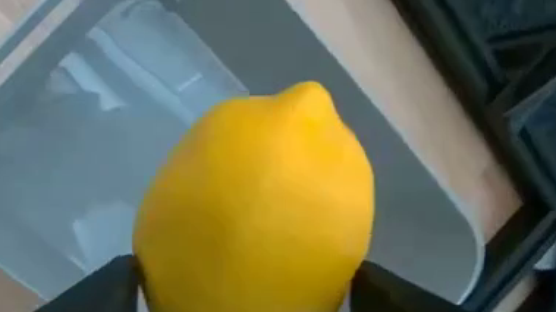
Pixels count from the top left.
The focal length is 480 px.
(1) What margin of depth does the grey-blue basket near x=71, y=150 have over the yellow lemon near x=255, y=229? Don't use digits.
Solution: one hundred twenty-five millimetres
(2) Is the distance from the camera to pixel x=151, y=117 smaller than the distance from the camera to pixel x=292, y=252?
Solution: no
(3) Does pixel x=159, y=198 appear deeper in the image than pixel x=511, y=95?
Solution: no
(4) Of pixel x=169, y=3 and pixel x=476, y=95, which has the smaller depth?
Solution: pixel x=169, y=3
(5) what depth is pixel x=77, y=40 at
Don't use digits.
Solution: two hundred thirteen millimetres
(6) What distance separates pixel x=476, y=95 from the grey-blue basket near x=71, y=150? Don't use digits.
Solution: two hundred twenty-four millimetres
